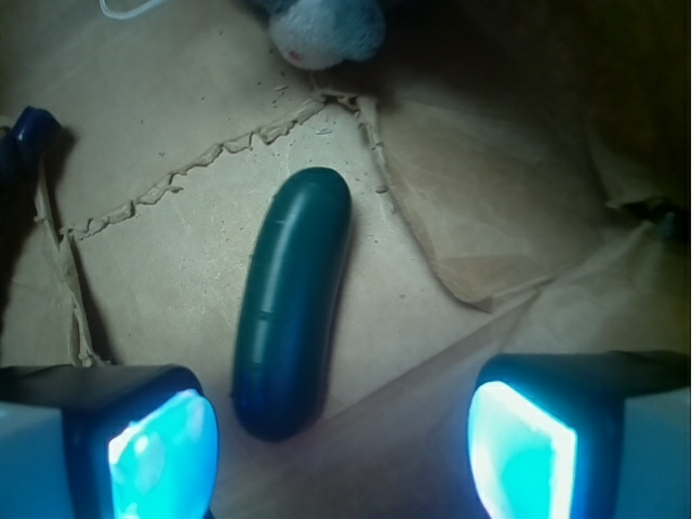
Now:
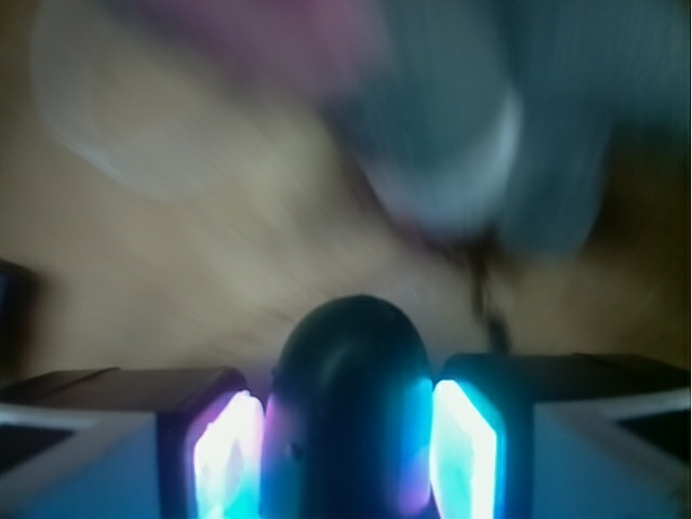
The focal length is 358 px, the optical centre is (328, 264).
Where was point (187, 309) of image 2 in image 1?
[163, 134]
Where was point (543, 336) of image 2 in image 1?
[414, 146]
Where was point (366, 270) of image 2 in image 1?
[287, 104]
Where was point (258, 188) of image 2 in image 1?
[216, 52]
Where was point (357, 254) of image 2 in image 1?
[281, 93]
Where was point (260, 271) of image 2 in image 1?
[214, 107]
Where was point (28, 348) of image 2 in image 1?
[53, 166]
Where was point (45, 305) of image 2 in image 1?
[68, 136]
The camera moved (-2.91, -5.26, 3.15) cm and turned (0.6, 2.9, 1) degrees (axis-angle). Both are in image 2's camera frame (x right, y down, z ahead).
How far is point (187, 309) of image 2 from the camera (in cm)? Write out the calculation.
Same point in image 1: (163, 134)
Lens distortion: small
Without the rotation = (163, 134) rotated by (-0.6, -2.9, -1) degrees = (139, 138)
Shift in y = 138 - 309 = -171 px
Pixels from centre = 138 - 264 = -126 px
Depth = (focal length * move down - pixels from centre * move ahead) / shift = (358 * (-5.26) - (-126) * 3.15) / (-171) = (-1883.08 - (-396.9)) / (-171) = -1486.18 / (-171) = 8.7 cm
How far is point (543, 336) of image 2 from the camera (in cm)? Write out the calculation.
Same point in image 1: (414, 146)
Lens distortion: small
Without the rotation = (414, 146) rotated by (-0.6, -2.9, -1) degrees = (393, 150)
Shift in y = 150 - 336 = -186 px
Pixels from centre = 150 - 264 = -114 px
Depth = (focal length * move down - pixels from centre * move ahead) / shift = (358 * (-5.26) - (-114) * 3.15) / (-186) = (-1883.08 - (-359.1)) / (-186) = -1523.98 / (-186) = 8.2 cm
